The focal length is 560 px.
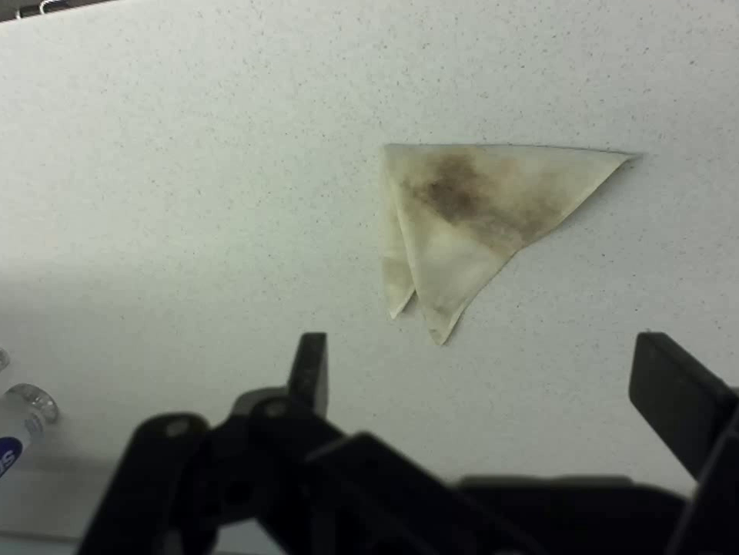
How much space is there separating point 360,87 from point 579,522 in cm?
44.8

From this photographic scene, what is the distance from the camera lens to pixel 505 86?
46.2 centimetres

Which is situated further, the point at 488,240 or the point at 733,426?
the point at 488,240

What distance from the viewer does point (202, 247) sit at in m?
0.606

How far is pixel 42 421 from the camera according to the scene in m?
0.788

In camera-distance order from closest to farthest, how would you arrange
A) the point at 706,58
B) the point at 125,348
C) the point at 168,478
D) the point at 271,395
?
1. the point at 168,478
2. the point at 271,395
3. the point at 706,58
4. the point at 125,348

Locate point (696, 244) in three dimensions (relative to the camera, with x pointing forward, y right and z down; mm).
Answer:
(495, 285, -29)

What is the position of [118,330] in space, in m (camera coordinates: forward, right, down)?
(0.695, -0.309, 0.065)

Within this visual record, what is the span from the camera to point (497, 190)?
47.9cm

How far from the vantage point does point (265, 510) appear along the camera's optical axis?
11.6 centimetres

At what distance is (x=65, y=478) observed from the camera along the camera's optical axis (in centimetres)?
88.6

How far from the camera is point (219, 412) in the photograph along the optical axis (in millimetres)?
735

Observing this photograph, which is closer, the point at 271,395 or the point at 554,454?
the point at 271,395

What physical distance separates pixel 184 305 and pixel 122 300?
81 millimetres

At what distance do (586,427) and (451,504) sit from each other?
600 mm

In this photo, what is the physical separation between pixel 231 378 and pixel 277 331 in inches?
4.20

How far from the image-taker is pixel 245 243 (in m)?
0.593

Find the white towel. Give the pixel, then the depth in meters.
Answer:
(489, 200), 0.487 meters
